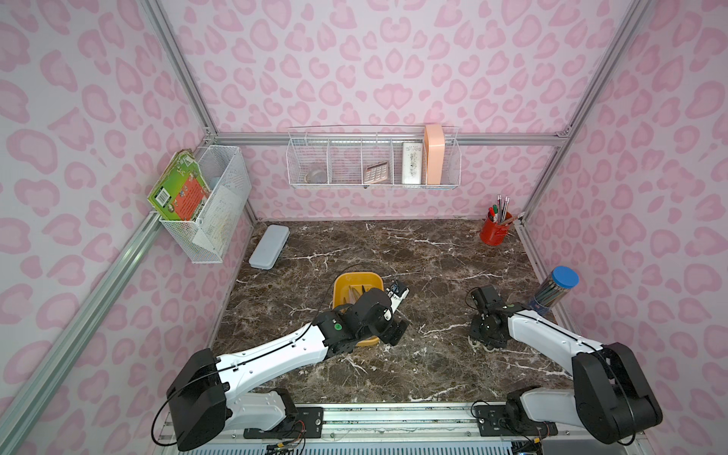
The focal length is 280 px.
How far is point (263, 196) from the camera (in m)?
1.18
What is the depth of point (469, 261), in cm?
109.5
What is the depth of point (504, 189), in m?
1.16
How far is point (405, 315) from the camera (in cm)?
94.9
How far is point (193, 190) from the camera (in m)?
0.78
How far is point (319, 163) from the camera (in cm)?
102.0
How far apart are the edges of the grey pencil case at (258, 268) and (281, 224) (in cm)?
21.3
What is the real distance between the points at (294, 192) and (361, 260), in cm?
40.0
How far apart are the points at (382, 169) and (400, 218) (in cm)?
32.4
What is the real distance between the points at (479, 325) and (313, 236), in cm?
71.6
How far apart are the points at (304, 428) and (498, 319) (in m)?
0.57
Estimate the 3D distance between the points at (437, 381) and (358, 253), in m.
0.53
